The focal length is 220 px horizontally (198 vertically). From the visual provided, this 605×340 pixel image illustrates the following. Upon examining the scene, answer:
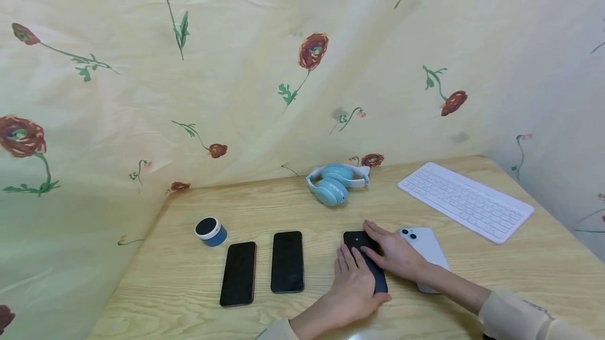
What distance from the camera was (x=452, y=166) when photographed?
627 millimetres

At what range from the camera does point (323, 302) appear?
13.94 inches

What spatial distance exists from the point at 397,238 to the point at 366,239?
8.2cm

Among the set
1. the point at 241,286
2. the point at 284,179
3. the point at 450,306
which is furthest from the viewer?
the point at 284,179

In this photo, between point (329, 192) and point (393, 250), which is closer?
point (393, 250)

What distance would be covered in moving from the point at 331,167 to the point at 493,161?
45.5 centimetres

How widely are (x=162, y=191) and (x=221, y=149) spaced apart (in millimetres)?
262

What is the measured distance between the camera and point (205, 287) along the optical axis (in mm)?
502

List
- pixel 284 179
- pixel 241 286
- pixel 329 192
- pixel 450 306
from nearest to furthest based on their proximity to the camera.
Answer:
pixel 450 306 → pixel 241 286 → pixel 329 192 → pixel 284 179

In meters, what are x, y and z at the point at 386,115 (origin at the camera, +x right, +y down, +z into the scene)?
(0.228, -0.152, 0.561)

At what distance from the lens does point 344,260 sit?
46.5cm

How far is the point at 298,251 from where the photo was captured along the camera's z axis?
50.6cm

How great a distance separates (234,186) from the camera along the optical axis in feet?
2.50

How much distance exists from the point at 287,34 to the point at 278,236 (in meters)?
0.48

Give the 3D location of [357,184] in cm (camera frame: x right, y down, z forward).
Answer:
(16.4, 4.2, 59.0)

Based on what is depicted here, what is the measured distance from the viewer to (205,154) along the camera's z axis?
0.65 metres

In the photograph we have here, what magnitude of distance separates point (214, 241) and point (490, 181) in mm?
715

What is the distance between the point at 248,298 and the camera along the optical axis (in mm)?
462

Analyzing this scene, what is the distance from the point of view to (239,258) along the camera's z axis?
528mm

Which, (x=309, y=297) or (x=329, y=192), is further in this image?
(x=329, y=192)

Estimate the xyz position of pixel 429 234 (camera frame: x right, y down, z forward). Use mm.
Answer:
(295, 156, 490)

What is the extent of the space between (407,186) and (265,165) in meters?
0.41

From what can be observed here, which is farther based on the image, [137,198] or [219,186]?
[219,186]
